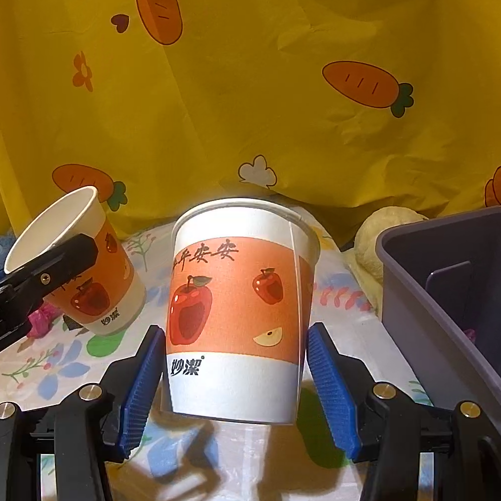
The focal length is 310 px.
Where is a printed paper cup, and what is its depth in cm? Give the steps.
Location: (247, 256)
Edge pixels: (169, 301), (309, 317)
Size in pixels = √((309 − 169)² + (317 − 301)²) = 141 px
Actual size ≈ 5.3 cm
Depth = focal length × actual size ÷ size in pixels = 310 × 5.3 ÷ 141 = 11.7 cm
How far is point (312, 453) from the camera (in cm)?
18.7
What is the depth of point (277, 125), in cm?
46.8
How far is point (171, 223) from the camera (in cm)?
57.7
